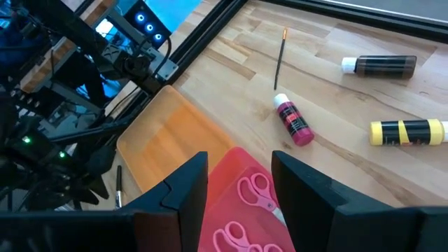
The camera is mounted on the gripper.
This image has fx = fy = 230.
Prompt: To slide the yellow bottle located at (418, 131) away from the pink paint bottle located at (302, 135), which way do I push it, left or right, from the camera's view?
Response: right

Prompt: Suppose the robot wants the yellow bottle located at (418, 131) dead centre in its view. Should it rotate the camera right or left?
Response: right

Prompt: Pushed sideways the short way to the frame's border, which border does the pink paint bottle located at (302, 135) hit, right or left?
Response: right

